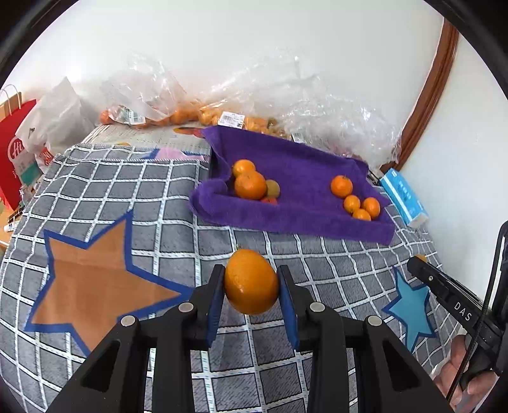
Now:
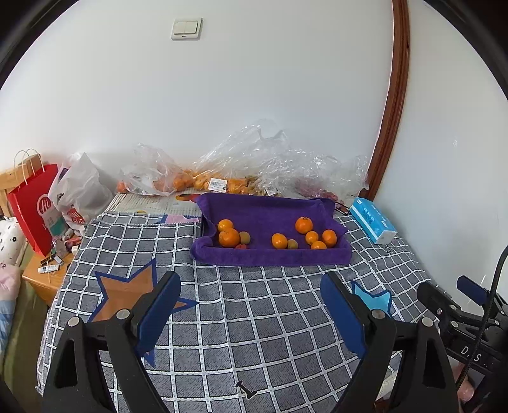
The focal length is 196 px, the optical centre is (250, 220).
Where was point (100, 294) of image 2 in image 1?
[45, 270]
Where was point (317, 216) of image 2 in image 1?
[351, 178]
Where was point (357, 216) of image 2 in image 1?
[389, 189]
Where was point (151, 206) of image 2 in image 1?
[139, 138]
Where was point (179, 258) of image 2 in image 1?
[171, 211]
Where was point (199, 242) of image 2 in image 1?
[206, 187]
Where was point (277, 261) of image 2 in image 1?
[318, 228]
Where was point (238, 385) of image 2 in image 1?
out of view
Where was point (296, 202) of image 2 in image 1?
[328, 157]
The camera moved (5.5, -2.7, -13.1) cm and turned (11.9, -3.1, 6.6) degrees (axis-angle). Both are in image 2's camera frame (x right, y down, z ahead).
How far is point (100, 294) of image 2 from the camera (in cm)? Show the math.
Match in image 1: (45, 270)
Lens distortion: too large to triangulate
Depth by eye ≈ 23.6 cm
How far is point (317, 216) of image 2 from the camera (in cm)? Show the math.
Match in image 1: (351, 178)
Lens distortion: too large to triangulate
Depth by eye ≈ 52.3 cm
